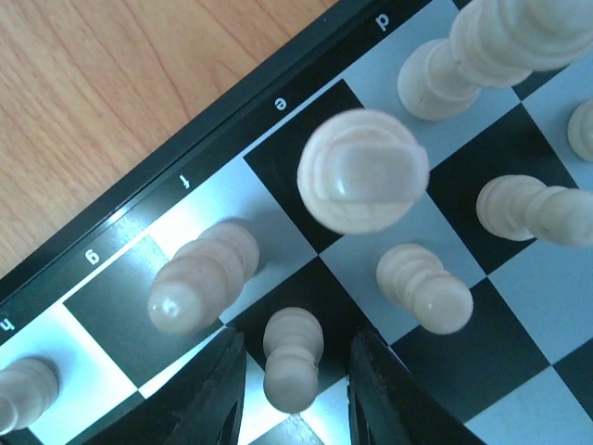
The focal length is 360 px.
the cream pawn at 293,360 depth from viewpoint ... 73 mm
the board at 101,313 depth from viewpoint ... 98 mm
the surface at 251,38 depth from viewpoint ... 104 mm
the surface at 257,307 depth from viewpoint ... 97 mm
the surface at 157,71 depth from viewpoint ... 106 mm
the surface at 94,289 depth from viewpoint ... 97 mm
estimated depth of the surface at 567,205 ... 67 mm
